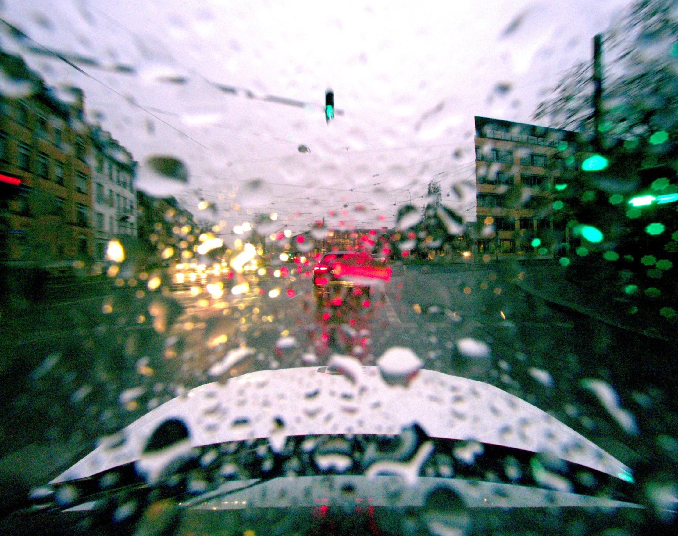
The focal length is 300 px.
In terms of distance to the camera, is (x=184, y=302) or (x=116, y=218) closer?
(x=184, y=302)

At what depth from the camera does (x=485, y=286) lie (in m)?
12.7

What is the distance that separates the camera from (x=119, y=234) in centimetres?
4009

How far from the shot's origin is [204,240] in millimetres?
59635

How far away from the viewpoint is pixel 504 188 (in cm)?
4569

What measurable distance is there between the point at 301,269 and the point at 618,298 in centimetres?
867

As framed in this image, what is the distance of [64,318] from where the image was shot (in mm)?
6842

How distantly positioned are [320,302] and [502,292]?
699 cm

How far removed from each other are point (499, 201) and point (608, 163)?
40.1 m

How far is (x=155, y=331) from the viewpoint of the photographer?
233 inches

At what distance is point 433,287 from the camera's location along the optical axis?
12439 mm

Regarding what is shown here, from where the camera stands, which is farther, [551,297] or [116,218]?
[116,218]

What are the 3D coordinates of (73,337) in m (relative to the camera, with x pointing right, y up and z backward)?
(-4.94, -1.26, -5.54)

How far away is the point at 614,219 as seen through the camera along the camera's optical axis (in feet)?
31.1

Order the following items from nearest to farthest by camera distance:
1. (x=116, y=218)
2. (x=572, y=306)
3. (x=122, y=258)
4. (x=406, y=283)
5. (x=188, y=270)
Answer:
(x=572, y=306)
(x=406, y=283)
(x=188, y=270)
(x=116, y=218)
(x=122, y=258)

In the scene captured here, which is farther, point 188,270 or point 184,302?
point 188,270

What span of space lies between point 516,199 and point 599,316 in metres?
46.8

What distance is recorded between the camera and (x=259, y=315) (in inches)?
279

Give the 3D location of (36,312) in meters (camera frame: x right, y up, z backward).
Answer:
(-7.84, -1.14, -7.70)

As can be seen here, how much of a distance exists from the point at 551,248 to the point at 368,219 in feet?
176

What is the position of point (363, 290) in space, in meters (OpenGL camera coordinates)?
(0.74, -0.65, -8.86)

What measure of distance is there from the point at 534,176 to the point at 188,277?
3269cm

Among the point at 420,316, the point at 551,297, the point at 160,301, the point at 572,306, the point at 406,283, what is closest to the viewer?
the point at 420,316
